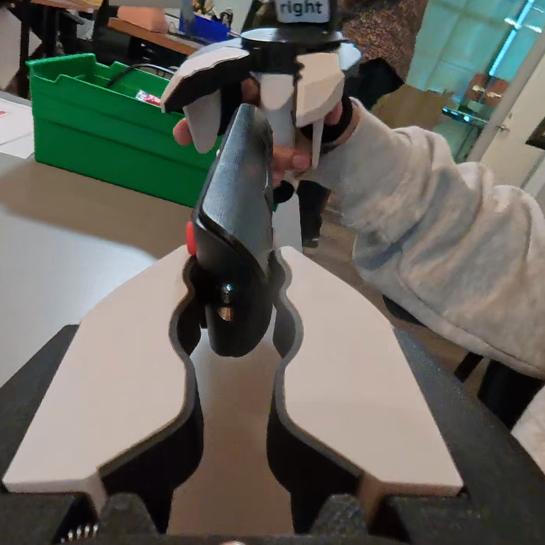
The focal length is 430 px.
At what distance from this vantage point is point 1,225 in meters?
0.337

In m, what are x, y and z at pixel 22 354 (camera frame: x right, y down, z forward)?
(-0.148, 0.048, 0.236)

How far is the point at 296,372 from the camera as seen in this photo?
8.2 centimetres

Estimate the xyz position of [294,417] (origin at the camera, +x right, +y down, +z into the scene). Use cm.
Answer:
(0.3, 2.5, 7.3)

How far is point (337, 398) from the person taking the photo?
0.252 ft

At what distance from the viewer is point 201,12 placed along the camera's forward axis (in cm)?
254.3

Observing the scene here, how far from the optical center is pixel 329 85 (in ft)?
0.781

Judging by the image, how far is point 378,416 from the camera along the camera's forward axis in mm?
74

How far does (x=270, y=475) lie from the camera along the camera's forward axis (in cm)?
22.9

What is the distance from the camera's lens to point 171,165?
0.476 meters

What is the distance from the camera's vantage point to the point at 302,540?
0.172 feet
